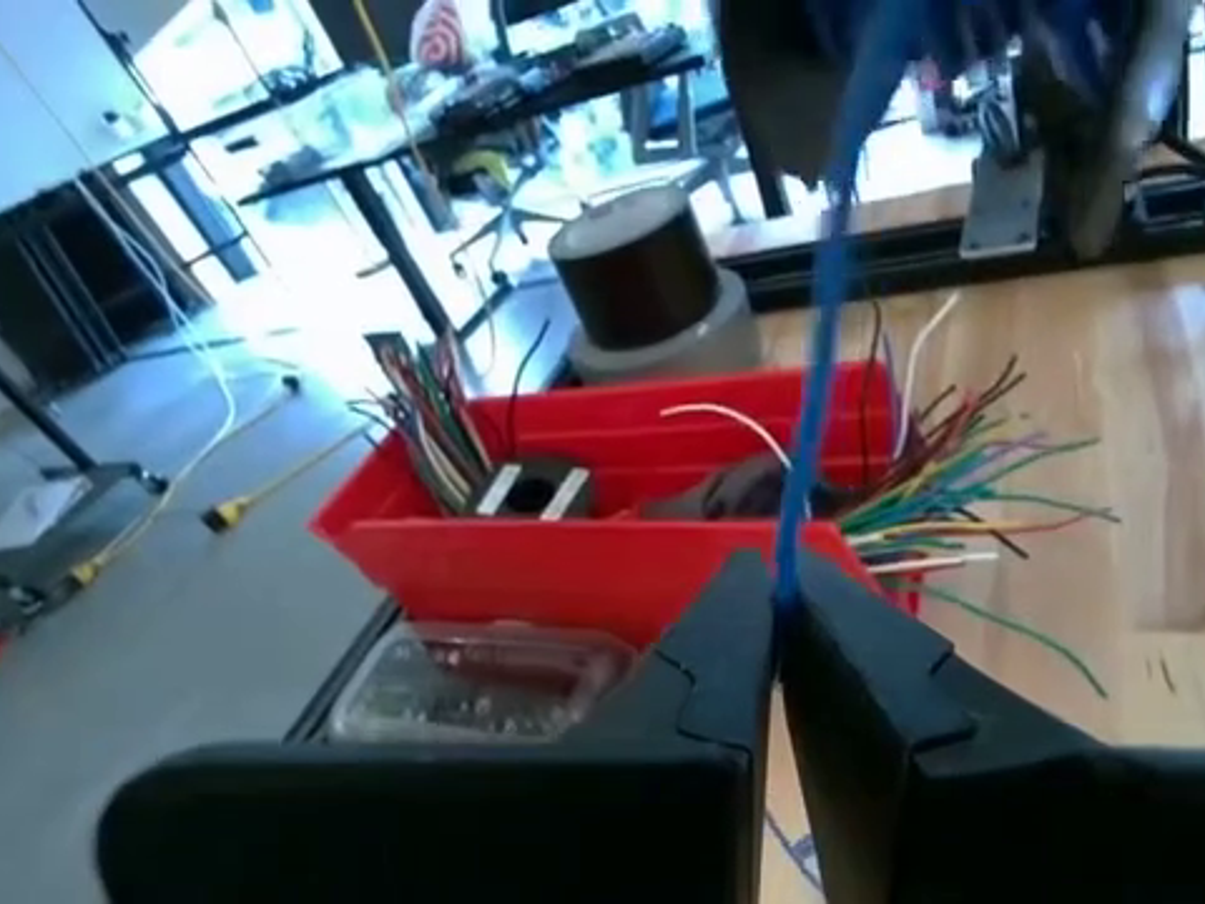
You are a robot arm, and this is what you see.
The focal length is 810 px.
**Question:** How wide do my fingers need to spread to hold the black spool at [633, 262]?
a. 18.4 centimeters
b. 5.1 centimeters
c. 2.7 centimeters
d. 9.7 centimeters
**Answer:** d. 9.7 centimeters

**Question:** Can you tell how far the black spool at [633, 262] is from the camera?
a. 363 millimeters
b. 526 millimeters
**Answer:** b. 526 millimeters

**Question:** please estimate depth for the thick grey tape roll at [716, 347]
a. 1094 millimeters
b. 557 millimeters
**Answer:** b. 557 millimeters

